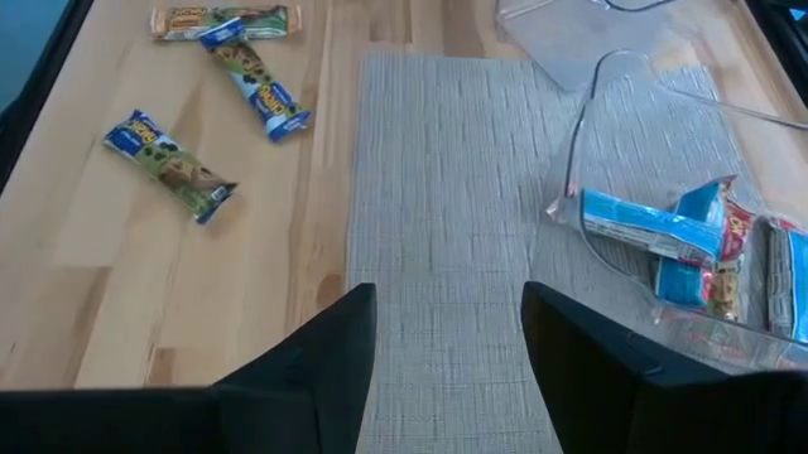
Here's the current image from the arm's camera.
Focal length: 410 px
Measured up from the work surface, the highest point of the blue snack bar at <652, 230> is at 5 centimeters.
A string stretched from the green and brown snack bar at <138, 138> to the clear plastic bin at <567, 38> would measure 42 centimeters.
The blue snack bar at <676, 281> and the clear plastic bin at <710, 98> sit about 24 centimeters from each other.
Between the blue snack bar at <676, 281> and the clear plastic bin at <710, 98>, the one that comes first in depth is the blue snack bar.
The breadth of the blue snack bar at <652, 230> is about 3 centimeters.
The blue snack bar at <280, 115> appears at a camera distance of 34 centimeters.
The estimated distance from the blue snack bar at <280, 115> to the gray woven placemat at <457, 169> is 16 centimeters.
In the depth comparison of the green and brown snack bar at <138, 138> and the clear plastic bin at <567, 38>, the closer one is the green and brown snack bar.
